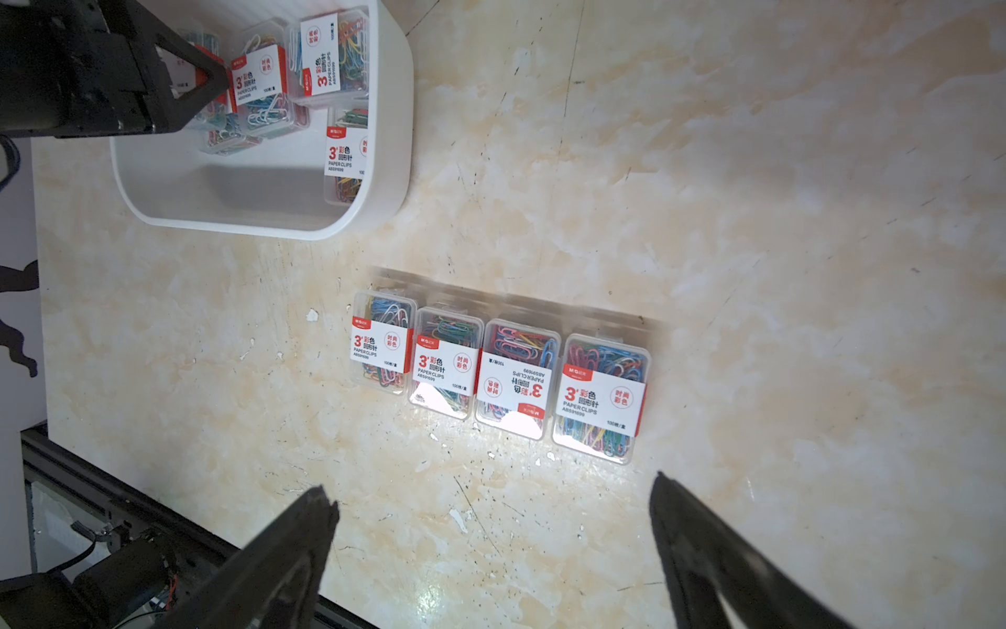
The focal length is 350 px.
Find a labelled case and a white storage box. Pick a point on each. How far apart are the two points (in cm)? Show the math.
Labelled case: at (445, 326), depth ≈ 25.2 cm
White storage box: at (253, 191), depth ≈ 31.7 cm
Gap in the image plane ≈ 21.2 cm
Depth gap = 31.7 − 25.2 = 6.5 cm
Distance = √(gap in the image plane² + depth gap²) = √(21.2² + 6.5²) = 22.2 cm
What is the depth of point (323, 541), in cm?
9.0
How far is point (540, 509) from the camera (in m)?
0.267
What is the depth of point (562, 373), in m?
0.226
